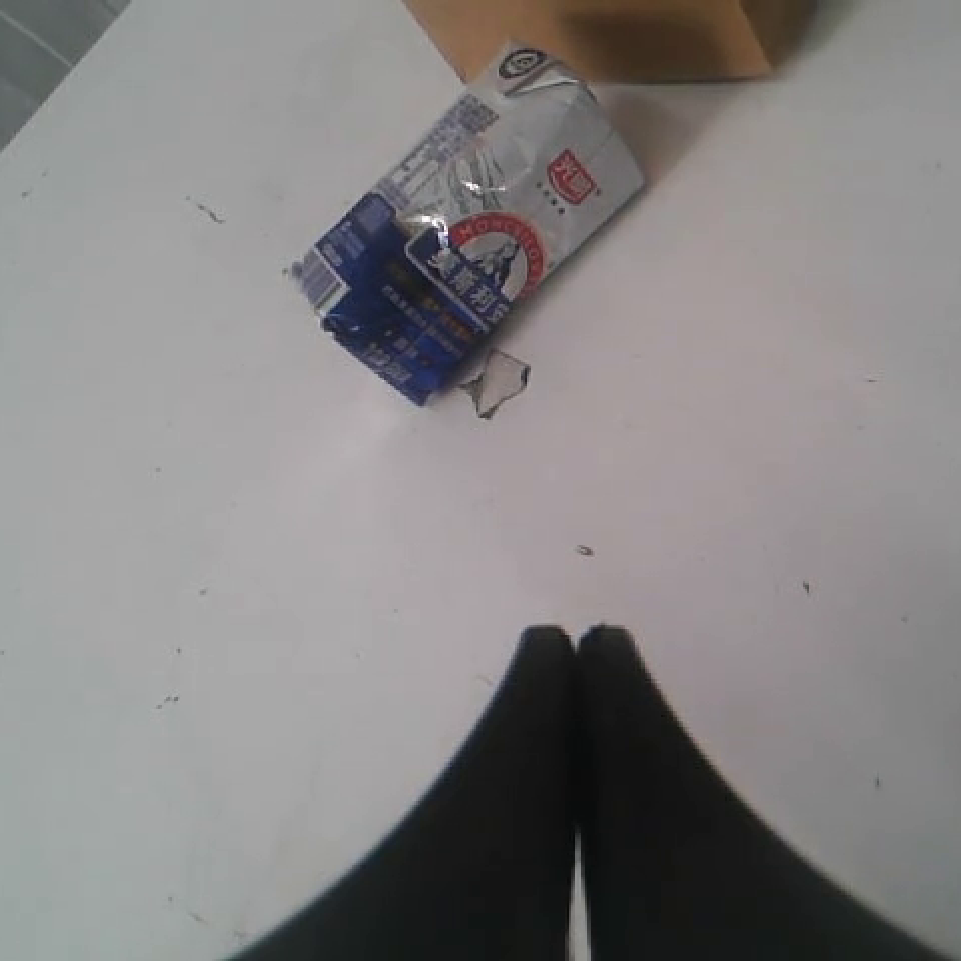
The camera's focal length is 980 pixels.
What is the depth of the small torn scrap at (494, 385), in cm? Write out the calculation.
Real size ≈ 1.9 cm
Endpoints: (475, 408), (517, 360)
Size in pixels = √((517 - 475)² + (408 - 360)²) = 64 px
Depth = focal length · real size / size in pixels = 980 · 1.9 / 64 = 29.1 cm
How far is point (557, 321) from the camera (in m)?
0.288
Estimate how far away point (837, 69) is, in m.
0.280
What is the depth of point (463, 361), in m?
0.299
